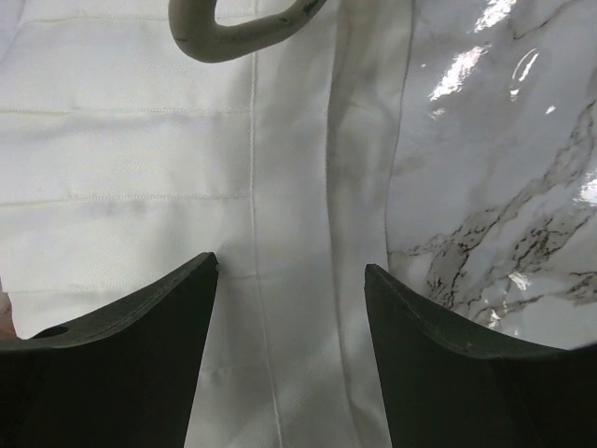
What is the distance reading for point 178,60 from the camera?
14.3 centimetres

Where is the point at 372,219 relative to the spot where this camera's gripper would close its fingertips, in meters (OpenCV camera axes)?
(0.042, -0.023, 0.031)

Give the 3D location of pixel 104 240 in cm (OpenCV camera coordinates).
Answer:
(-8.2, 0.5, 15.1)

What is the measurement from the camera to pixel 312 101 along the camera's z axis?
15.4 centimetres

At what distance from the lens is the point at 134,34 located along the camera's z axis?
0.486ft

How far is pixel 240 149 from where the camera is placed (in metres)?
0.146

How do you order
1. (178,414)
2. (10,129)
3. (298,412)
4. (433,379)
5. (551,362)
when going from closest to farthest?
1. (551,362)
2. (433,379)
3. (178,414)
4. (298,412)
5. (10,129)

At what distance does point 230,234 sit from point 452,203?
10.2 centimetres

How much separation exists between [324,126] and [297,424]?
4.75 inches

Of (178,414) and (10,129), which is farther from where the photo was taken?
(10,129)

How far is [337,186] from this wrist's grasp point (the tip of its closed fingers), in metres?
0.058

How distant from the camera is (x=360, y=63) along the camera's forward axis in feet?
0.583

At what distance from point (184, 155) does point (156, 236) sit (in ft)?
0.112

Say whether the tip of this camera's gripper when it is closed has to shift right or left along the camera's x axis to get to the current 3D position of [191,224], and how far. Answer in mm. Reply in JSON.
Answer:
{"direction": "left", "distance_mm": 37}

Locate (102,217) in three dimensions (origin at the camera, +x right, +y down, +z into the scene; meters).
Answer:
(-0.084, -0.005, 0.153)

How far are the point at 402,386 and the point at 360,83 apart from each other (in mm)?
142

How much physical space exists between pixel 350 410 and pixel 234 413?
0.149ft

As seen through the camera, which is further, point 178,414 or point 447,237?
point 447,237

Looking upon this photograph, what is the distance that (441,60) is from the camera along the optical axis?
0.163m

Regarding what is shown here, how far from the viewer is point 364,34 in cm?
17.5

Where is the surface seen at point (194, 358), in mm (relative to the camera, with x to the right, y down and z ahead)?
(-36, 45, 125)

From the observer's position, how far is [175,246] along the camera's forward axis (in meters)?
0.144

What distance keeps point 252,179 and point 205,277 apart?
43 mm

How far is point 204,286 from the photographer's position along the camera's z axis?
13.6cm

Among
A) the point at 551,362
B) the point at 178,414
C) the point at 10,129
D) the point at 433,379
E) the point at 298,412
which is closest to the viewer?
the point at 551,362

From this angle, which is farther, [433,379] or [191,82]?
[191,82]

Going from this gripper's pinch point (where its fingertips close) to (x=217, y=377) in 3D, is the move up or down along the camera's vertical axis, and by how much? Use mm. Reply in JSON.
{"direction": "down", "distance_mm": 40}
